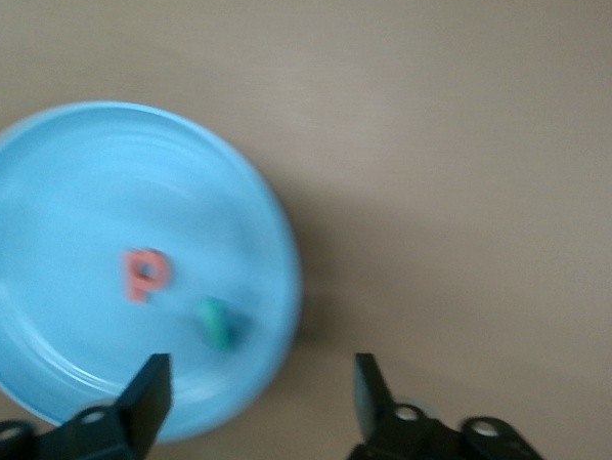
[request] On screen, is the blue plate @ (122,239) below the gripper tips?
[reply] no
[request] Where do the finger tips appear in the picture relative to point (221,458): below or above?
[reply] above
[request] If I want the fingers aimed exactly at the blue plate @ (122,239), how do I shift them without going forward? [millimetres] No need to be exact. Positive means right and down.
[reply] -91, -43
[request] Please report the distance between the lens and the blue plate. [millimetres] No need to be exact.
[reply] 241
